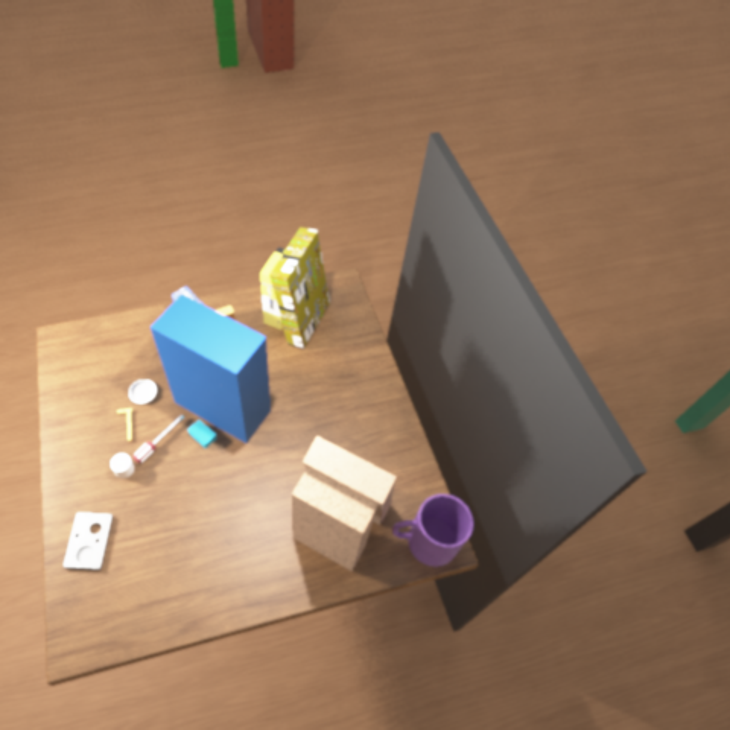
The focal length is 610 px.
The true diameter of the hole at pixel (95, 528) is 0.023m.
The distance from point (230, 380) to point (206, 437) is 0.214m.
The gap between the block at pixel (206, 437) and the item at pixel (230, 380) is 0.013m.
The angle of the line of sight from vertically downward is 34 deg.
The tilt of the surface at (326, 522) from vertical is 1 deg.
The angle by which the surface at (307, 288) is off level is 80 deg.
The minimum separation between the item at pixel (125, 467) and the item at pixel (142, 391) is 0.125m.
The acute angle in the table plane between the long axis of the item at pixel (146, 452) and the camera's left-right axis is 54 deg.
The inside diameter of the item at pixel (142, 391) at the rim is 0.052m.
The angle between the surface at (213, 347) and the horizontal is 0 deg.
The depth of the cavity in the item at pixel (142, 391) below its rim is 0.007m.
